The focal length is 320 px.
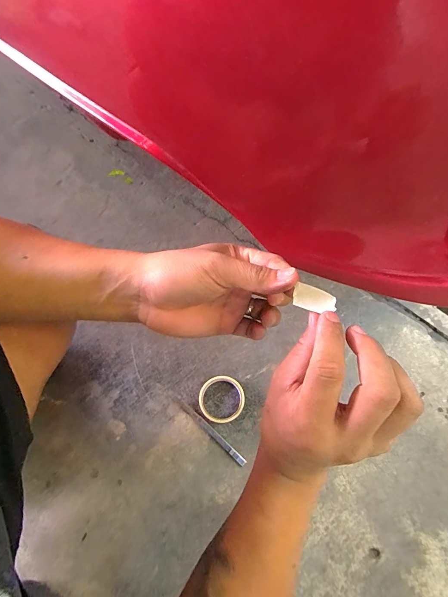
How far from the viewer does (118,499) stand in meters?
0.595

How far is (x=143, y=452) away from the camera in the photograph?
62.6cm

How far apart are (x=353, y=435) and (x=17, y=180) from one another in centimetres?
106.3

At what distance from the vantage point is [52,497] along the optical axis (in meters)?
0.602

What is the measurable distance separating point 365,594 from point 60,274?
707mm

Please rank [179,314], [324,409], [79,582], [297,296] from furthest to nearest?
1. [79,582]
2. [179,314]
3. [297,296]
4. [324,409]

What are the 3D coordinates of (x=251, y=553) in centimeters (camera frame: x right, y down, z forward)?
(2.2, 20.3, 24.9)

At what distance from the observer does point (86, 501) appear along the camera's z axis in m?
0.596

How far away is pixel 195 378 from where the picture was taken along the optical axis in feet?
2.224

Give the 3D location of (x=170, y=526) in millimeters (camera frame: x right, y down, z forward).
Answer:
(-97, 418, 579)

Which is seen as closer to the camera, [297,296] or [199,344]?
[297,296]

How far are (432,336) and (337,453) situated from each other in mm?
698

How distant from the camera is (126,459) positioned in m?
0.623

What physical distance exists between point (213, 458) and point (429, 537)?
1.386 feet

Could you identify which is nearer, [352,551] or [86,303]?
[86,303]

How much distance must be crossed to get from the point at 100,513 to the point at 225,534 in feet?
1.420

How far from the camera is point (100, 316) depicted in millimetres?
288

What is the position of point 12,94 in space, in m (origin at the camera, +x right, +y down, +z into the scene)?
(-0.657, -0.631, 1.043)

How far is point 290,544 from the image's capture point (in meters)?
0.249

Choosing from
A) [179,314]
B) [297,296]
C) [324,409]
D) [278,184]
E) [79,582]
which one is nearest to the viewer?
[324,409]

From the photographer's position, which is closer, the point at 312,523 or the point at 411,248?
the point at 411,248

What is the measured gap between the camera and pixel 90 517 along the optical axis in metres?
0.585

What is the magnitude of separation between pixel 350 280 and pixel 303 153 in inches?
5.06
